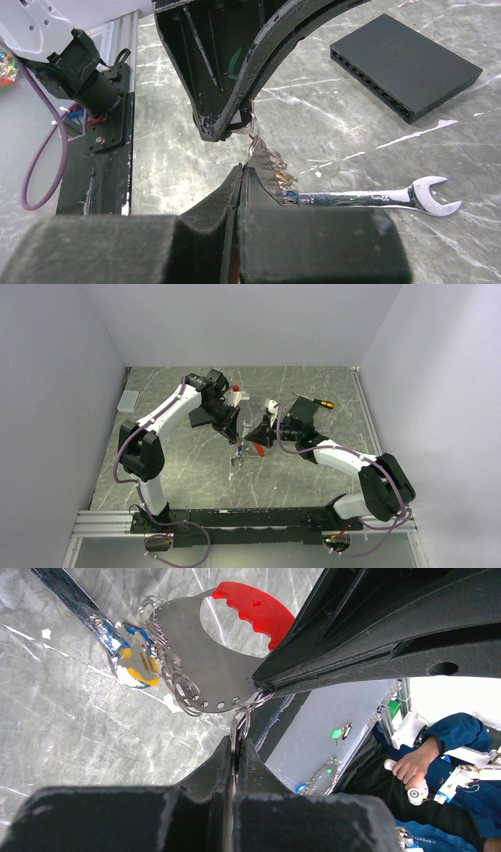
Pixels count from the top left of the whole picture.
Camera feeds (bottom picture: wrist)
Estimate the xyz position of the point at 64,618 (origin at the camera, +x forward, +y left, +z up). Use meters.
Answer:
(0.201, 0.147, 0.074)

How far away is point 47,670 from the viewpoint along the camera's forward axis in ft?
0.69

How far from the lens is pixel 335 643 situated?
108mm

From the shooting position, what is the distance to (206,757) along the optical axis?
1.244 ft

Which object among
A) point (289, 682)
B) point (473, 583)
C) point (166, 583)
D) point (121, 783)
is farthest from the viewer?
point (121, 783)

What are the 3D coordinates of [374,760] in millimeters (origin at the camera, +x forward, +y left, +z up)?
(1076, -530, -207)

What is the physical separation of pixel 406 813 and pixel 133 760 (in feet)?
3.33

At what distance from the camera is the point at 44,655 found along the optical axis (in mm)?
203

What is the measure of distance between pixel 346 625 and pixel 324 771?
2.088 ft

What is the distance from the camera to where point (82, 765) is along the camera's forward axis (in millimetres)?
261

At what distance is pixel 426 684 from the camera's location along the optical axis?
949mm

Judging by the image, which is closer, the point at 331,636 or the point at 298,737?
the point at 331,636

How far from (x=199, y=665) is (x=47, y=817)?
13.1 centimetres

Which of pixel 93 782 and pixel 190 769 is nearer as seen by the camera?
pixel 93 782

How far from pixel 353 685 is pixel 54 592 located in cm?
56.1

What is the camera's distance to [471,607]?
0.08 meters

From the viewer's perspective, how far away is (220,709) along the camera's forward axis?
0.14 m
